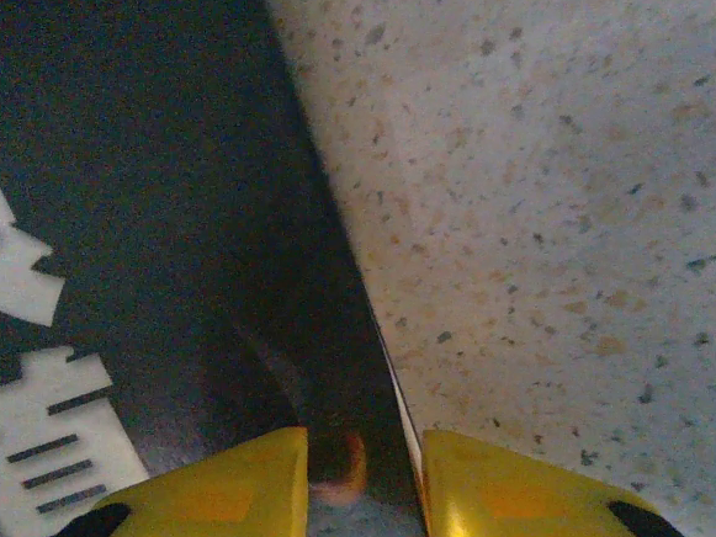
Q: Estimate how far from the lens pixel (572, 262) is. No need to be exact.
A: Roughly 8cm from the viewpoint.
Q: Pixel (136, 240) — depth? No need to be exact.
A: It's about 11cm away.
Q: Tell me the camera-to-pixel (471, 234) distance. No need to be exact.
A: 9cm or so.
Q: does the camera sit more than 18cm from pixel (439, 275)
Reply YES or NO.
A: NO.
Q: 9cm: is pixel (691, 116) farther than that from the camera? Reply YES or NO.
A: NO.
